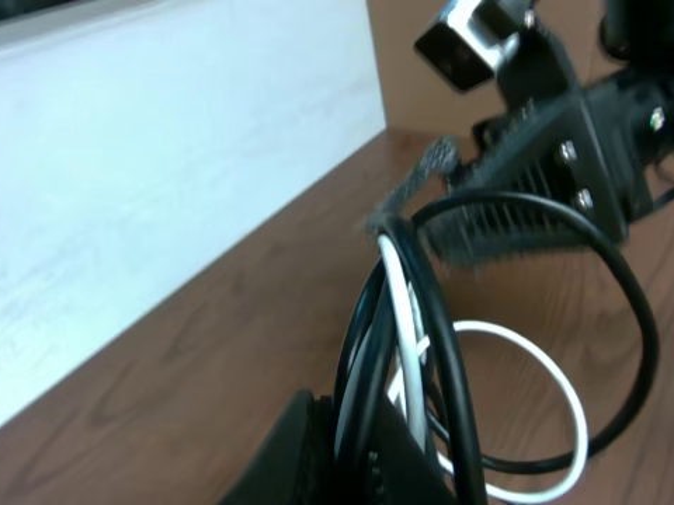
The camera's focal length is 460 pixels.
lens-to-point <240, 219> distance (mm): 759
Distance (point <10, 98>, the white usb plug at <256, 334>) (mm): not in frame
point <153, 164> distance from viewpoint (mm): 614
estimated depth of the white wall at <100, 183> (mm): 564
